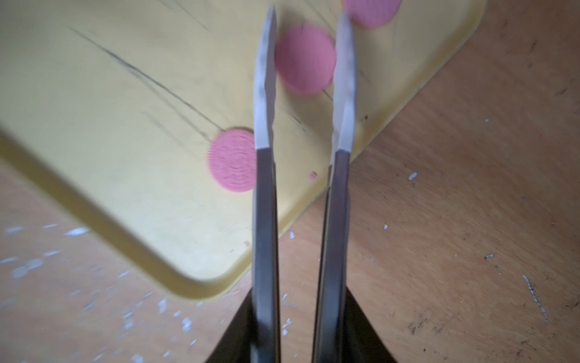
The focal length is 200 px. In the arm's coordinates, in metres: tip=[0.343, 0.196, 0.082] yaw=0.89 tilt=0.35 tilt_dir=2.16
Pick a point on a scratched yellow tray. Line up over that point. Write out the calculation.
Scratched yellow tray: pixel (125, 78)
Where the gripper would land: (285, 234)
Error right in the picture ≈ -0.108 m
Error up in the picture ≈ 0.106 m
Picture right, in the arm's axes = (cos(yaw), sin(yaw)) = (cos(0.89), sin(0.89)) = (0.629, 0.777)
Picture up, in the arm's axes = (-sin(yaw), cos(yaw)) = (-0.777, 0.629)
Move = error right × picture right + error up × picture up = -0.108 × (0.629, 0.777) + 0.106 × (-0.777, 0.629) = (-0.150, -0.017) m
New position = tip + move = (0.343, 0.196) + (-0.150, -0.017) = (0.193, 0.179) m
Distance to move = √((-0.150)² + (-0.017)²) = 0.151 m
Lined up already (within 0.02 m)? 0.151 ≥ 0.02, so no
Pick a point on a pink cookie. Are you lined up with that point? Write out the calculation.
Pink cookie: pixel (304, 56)
Where the gripper would land: (285, 234)
Error right in the picture ≈ 0.012 m
Error up in the picture ≈ 0.125 m
Picture right, in the arm's axes = (cos(yaw), sin(yaw)) = (cos(0.89), sin(0.89)) = (0.629, 0.777)
Picture up, in the arm's axes = (-sin(yaw), cos(yaw)) = (-0.777, 0.629)
Move = error right × picture right + error up × picture up = 0.012 × (0.629, 0.777) + 0.125 × (-0.777, 0.629) = (-0.090, 0.088) m
New position = tip + move = (0.343, 0.196) + (-0.090, 0.088) = (0.253, 0.284) m
Distance to move = √((-0.090)² + 0.088²) = 0.126 m
Lined up (within 0.02 m)? 0.126 ≥ 0.02, so no
